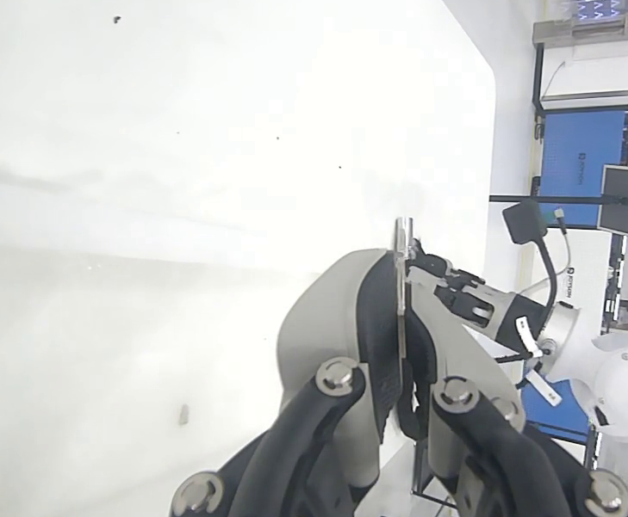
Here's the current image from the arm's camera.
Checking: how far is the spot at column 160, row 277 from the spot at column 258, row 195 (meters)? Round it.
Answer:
0.09 m
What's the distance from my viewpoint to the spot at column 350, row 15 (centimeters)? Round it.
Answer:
37 cm
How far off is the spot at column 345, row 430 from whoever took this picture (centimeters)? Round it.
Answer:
9 cm
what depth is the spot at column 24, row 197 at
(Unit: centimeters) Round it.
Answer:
19 cm
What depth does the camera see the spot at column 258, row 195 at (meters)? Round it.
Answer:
0.30 m
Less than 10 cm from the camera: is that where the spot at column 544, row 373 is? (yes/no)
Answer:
no
